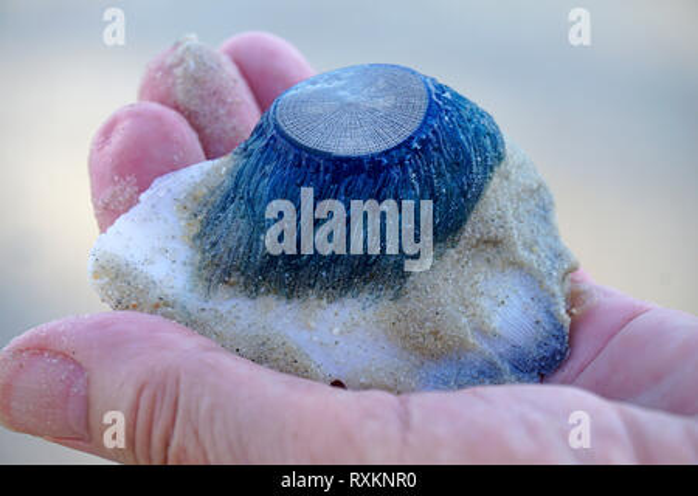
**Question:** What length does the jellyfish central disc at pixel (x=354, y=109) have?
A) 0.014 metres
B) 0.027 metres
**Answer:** B

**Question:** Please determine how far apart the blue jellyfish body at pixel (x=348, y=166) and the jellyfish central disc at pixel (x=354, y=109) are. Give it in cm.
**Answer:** 1.1 centimetres

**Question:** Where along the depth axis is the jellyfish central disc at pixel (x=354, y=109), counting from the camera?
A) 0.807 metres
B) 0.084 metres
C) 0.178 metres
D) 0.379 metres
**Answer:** C

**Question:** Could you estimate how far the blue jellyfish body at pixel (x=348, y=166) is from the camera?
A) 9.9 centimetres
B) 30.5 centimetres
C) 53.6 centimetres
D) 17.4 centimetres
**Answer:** D

